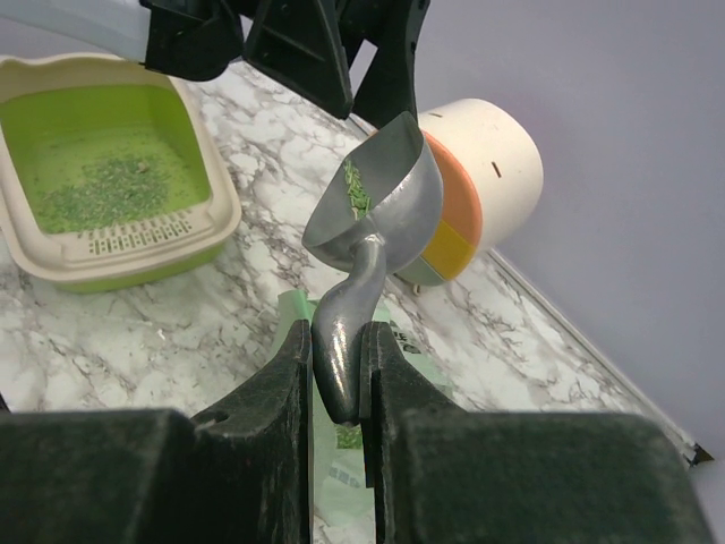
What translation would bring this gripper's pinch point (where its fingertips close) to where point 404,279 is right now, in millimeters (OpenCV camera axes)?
(74, -9, 596)

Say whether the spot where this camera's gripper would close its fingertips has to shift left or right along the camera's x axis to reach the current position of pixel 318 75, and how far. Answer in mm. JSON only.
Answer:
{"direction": "left", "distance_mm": 21}

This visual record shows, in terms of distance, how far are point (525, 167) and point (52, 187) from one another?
696 mm

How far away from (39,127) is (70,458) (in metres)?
0.850

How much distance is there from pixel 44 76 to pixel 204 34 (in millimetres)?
449

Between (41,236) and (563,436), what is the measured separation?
0.622 meters

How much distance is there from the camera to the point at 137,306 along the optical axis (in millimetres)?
604

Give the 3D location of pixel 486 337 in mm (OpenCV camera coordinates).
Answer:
(198, 103, 725)

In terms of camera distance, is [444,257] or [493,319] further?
[493,319]

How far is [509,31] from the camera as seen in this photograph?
2.130 feet

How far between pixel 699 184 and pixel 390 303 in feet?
1.460

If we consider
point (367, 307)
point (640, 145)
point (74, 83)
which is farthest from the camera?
point (74, 83)

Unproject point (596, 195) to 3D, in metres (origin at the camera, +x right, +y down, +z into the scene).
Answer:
(0.348, -0.118, 0.665)

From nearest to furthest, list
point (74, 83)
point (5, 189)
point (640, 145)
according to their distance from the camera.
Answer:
1. point (5, 189)
2. point (640, 145)
3. point (74, 83)

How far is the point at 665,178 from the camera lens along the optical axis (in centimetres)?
58.8

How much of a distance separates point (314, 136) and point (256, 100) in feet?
0.475

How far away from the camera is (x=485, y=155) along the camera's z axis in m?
0.574

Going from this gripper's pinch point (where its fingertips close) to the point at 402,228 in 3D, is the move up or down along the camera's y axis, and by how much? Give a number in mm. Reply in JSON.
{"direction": "up", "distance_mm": 39}

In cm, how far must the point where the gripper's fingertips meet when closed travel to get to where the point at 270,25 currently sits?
21.9

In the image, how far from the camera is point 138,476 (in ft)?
0.102

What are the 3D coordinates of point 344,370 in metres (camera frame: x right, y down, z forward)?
(-0.004, 0.021, 0.100)

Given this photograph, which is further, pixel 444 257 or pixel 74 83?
pixel 74 83

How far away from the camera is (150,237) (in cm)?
56.2

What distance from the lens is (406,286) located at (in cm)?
73.9

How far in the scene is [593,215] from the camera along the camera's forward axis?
683mm

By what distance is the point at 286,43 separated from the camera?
279 mm
